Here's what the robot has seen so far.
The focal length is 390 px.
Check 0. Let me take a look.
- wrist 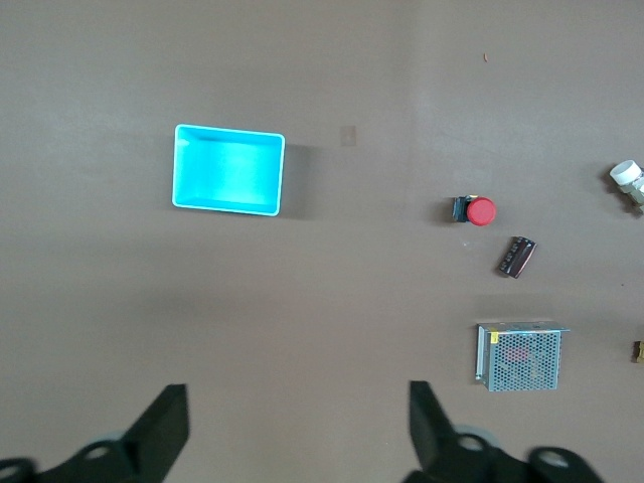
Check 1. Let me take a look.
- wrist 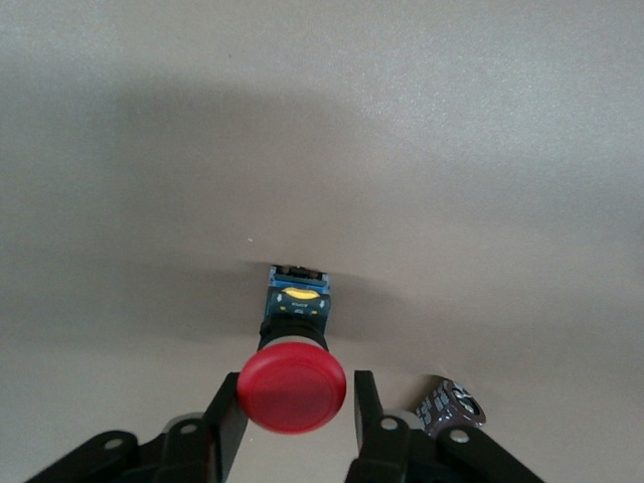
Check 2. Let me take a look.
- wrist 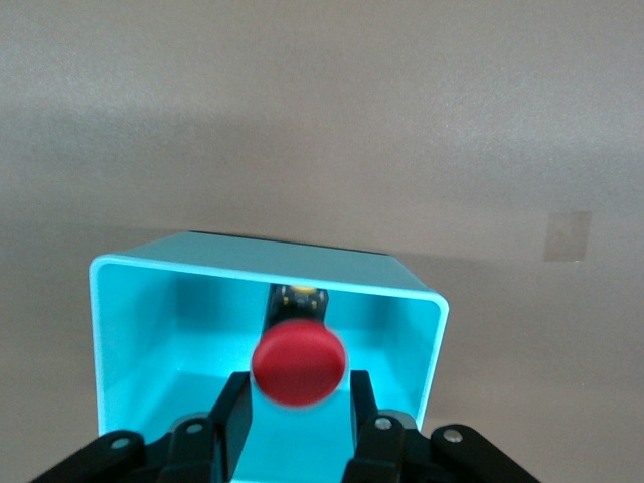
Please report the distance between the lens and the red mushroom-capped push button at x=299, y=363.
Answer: approx. 146 mm
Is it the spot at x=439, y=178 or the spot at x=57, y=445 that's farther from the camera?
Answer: the spot at x=57, y=445
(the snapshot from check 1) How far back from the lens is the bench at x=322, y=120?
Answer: approx. 178 mm
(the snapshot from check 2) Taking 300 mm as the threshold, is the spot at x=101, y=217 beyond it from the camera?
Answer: no
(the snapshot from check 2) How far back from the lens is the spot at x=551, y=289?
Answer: approx. 230 mm
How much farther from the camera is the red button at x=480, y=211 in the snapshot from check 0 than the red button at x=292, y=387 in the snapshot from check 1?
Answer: 386 mm
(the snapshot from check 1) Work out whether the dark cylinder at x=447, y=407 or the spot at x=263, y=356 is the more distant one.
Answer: the dark cylinder at x=447, y=407
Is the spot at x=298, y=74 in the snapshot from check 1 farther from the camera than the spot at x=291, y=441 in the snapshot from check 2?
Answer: no
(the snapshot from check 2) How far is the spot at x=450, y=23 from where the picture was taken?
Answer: approx. 191 mm
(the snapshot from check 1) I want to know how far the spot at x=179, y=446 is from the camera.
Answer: approx. 106 mm
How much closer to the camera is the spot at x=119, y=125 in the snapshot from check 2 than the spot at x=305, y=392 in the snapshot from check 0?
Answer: 435 mm
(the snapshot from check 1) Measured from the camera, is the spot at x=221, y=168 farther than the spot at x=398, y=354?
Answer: no
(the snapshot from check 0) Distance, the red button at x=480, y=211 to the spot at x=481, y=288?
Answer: approx. 153 mm
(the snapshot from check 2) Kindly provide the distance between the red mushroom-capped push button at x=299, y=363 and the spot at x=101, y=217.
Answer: approx. 150 mm
